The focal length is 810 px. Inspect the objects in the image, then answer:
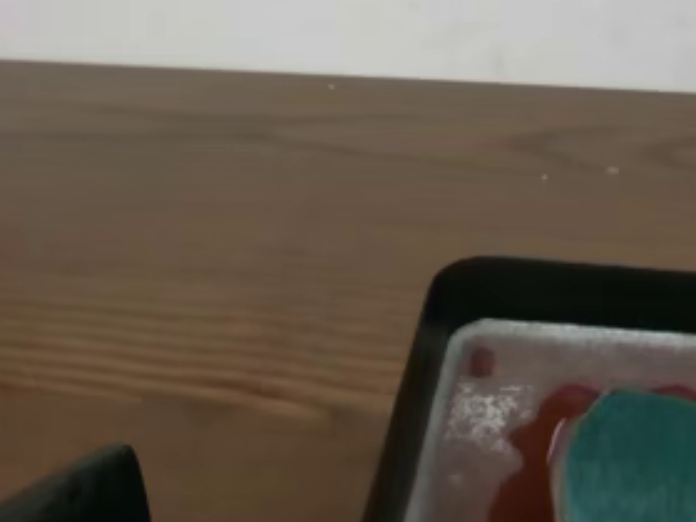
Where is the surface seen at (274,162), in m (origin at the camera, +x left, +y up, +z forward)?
(0.044, 0.063, 0.527)

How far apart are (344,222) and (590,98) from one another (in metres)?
0.235

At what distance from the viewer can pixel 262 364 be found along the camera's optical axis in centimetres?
37.2

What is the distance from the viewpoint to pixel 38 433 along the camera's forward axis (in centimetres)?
35.3

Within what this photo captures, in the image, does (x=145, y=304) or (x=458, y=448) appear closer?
(x=458, y=448)

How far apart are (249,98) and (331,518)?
0.385m

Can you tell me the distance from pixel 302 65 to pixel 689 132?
0.295 m

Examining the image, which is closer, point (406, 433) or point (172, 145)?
point (406, 433)

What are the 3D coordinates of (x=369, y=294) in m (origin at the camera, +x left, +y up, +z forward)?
(-0.012, -0.016, 0.407)

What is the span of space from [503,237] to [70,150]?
11.66 inches

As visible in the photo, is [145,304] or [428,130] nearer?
[145,304]

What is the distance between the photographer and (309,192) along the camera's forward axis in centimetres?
49.4

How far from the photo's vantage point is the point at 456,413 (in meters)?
0.321

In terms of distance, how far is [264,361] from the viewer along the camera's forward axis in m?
0.373

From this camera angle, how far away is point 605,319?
34.7 centimetres

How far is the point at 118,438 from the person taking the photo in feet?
1.132

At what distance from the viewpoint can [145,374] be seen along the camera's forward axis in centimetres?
37.6

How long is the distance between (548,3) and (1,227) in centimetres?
37.2

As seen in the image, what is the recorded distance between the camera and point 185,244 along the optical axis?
458mm

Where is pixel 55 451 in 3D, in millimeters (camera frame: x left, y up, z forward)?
(110, -73, 344)

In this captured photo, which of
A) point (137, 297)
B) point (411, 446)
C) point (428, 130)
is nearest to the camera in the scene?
point (411, 446)

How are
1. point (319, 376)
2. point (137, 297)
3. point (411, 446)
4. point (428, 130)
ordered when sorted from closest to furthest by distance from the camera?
1. point (411, 446)
2. point (319, 376)
3. point (137, 297)
4. point (428, 130)

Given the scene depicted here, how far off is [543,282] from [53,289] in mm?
243
